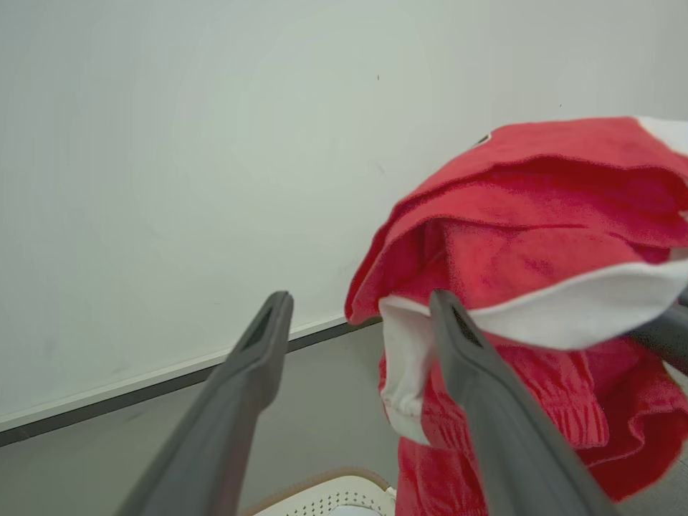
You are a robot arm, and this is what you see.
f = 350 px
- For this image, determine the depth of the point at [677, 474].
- approximately 33.2 cm
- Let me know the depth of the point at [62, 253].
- approximately 53.2 cm
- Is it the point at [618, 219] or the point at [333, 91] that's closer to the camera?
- the point at [618, 219]
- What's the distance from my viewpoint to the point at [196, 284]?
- approximately 66.1 cm
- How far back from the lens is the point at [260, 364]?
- approximately 8.4 cm
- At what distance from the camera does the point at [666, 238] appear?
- approximately 10.1 cm
